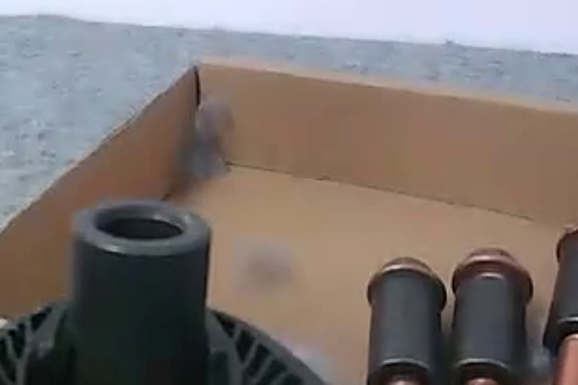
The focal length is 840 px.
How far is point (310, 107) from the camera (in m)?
0.285
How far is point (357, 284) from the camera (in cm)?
24.7
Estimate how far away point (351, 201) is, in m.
0.285
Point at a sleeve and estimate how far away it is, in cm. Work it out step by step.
Pixel: (137, 335)
Edges: (73, 344), (206, 346)
Size in pixels = sqrt((206 - 73)**2 + (346 - 344)**2) = 133 px
Physical size ~ 1.8 cm
Distance from the camera = focal length * physical size / size in pixels = 840 * 1.8 / 133 = 11.4 cm
